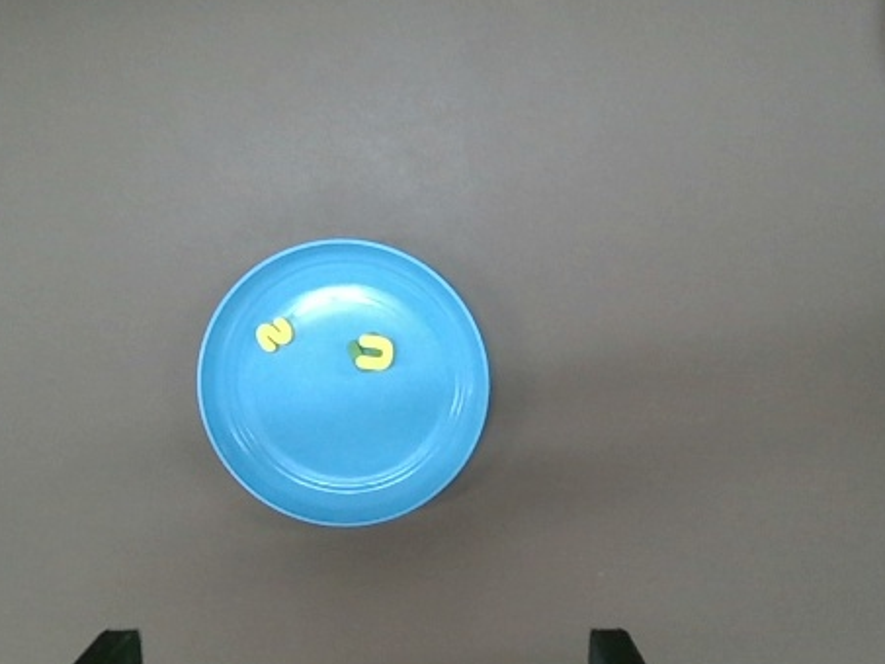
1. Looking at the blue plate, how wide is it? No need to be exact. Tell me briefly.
Around 20 cm, I'd say.
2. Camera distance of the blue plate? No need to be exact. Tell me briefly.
About 54 cm from the camera.
